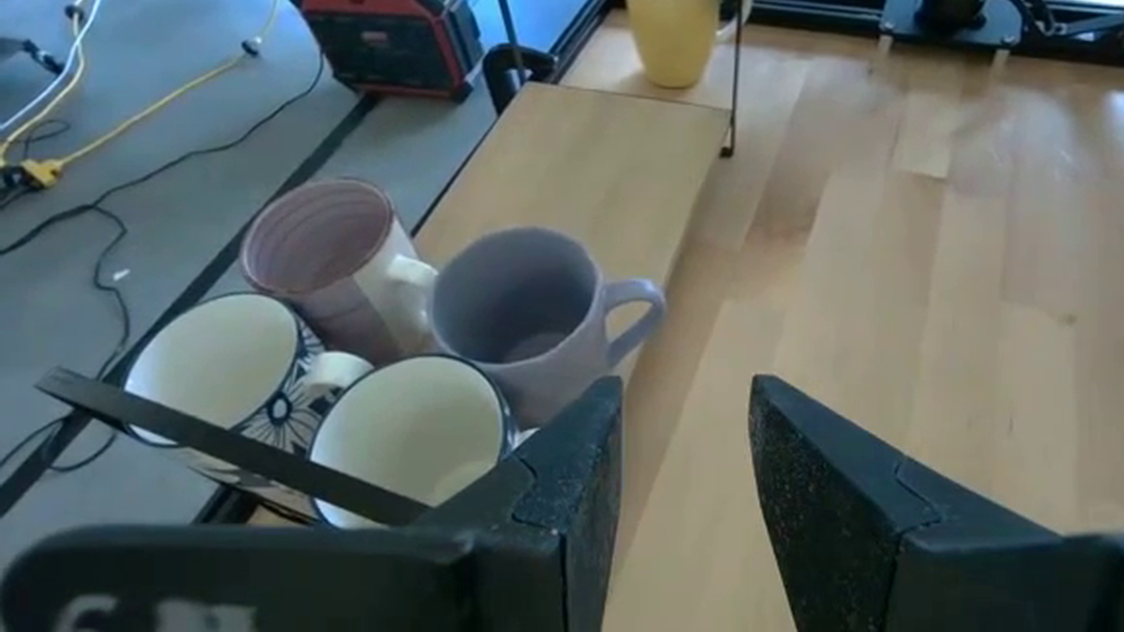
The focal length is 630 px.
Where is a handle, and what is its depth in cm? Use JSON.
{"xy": [338, 369], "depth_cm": 29.5}
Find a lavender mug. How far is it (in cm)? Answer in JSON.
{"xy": [524, 295], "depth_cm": 35.3}
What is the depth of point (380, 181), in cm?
187.0
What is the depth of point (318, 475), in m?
0.222
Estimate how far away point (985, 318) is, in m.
0.437
